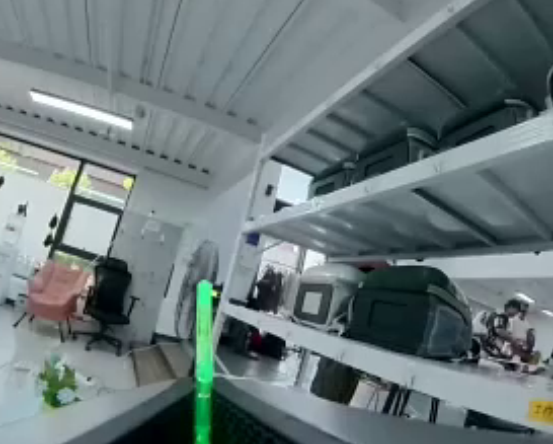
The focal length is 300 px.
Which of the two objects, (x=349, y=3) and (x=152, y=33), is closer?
(x=349, y=3)

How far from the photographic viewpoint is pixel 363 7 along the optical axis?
61.65 inches

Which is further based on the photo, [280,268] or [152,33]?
[280,268]

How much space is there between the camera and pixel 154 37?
85.64 inches

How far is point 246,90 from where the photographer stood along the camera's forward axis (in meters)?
2.778

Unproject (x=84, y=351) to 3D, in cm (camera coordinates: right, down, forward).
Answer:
(-203.4, 145.6, 272.7)

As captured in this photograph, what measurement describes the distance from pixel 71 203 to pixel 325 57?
3.997 m

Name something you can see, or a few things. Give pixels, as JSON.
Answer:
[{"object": "thin green stick", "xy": [201, 363]}]

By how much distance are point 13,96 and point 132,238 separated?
9.066 ft

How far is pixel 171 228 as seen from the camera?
4176mm

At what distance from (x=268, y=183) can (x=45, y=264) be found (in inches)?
145.65

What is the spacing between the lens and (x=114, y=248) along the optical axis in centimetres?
373.3

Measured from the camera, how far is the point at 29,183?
3619 millimetres

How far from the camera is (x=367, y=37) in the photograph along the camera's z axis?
1.965 metres

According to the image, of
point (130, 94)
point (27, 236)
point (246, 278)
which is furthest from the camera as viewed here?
point (246, 278)

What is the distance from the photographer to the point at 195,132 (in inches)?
146.26

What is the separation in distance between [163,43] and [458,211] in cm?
247.6

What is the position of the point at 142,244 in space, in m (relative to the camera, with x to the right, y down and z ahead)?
(-1.837, 0.315, 3.935)
